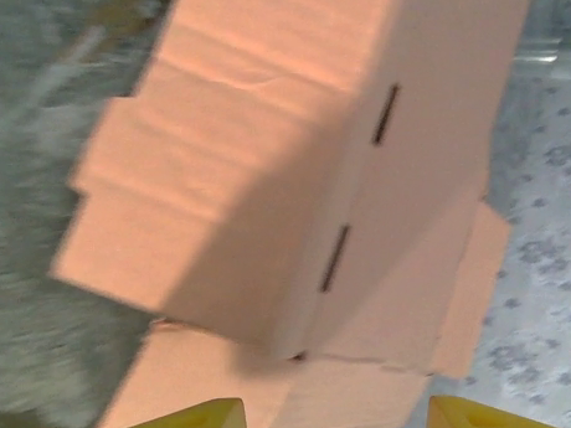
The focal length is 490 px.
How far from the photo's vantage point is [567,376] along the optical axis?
0.429m

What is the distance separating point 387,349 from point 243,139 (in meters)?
0.130

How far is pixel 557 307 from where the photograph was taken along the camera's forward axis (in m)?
0.458

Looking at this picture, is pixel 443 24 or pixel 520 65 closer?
pixel 443 24

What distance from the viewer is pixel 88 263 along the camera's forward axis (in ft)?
0.289

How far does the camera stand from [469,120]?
22.5 cm

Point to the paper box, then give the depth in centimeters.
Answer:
[283,153], 9.0 centimeters

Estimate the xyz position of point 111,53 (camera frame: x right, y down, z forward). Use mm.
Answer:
(-32, -30, 94)

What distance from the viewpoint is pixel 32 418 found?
9.3 centimetres

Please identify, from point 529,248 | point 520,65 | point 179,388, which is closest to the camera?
point 179,388

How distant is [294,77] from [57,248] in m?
0.053

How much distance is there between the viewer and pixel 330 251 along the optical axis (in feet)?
0.425

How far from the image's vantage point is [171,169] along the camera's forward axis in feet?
0.293

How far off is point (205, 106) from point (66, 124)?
24mm

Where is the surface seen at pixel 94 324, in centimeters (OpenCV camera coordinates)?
(-3.9, 2.2, 10.1)

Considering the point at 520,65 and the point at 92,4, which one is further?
the point at 520,65

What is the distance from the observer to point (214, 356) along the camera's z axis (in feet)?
0.368

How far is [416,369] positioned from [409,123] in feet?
0.425
